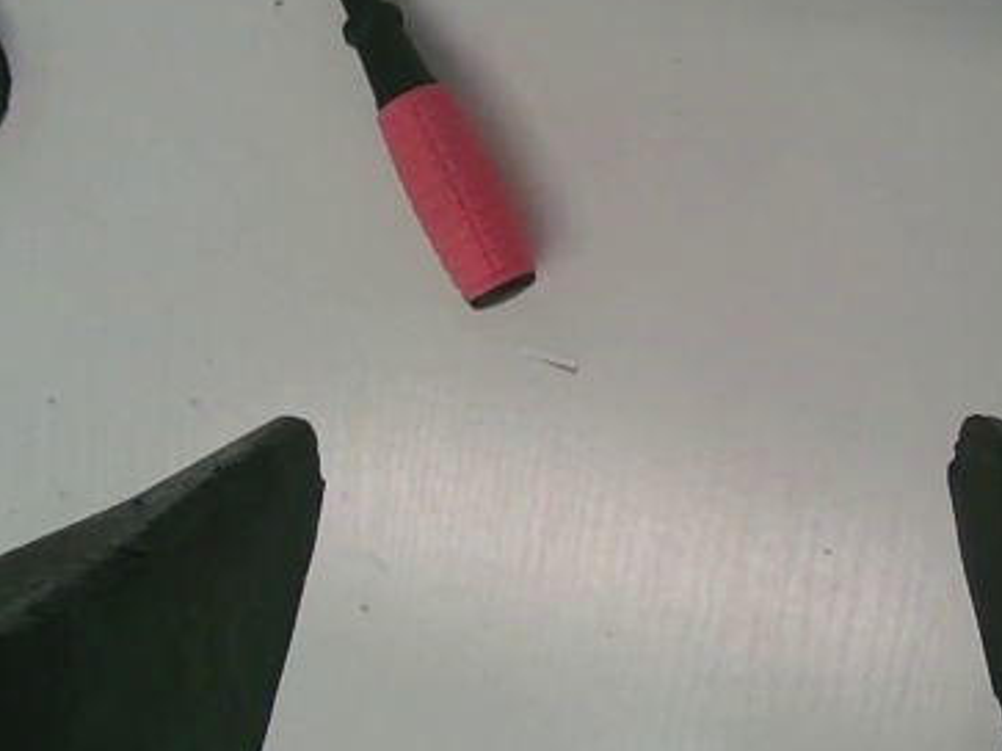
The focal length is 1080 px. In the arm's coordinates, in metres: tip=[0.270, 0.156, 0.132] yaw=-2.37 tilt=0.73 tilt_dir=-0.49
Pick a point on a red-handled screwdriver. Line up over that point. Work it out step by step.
Red-handled screwdriver: at (451, 178)
Spot straight below the gripper: (763, 284)
Offset right in the picture ≈ -0.074 m
Offset up in the picture ≈ 0.026 m
Picture right, in the arm's axes = (cos(yaw), sin(yaw)) = (cos(-2.37), sin(-2.37)) = (-0.717, -0.697)
Picture up, in the arm's axes = (-sin(yaw), cos(yaw)) = (0.697, -0.717)
Move = offset right · picture right + offset up · picture up = -0.074 · (-0.717, -0.697) + 0.026 · (0.697, -0.717) = (0.071, 0.033) m
New position = tip + move = (0.270, 0.156) + (0.071, 0.033) = (0.341, 0.189) m
Length of the move = √(0.071² + 0.033²) = 0.078 m
Lined up before moving (within 0.02 m)? 0.078 ≥ 0.02, so no
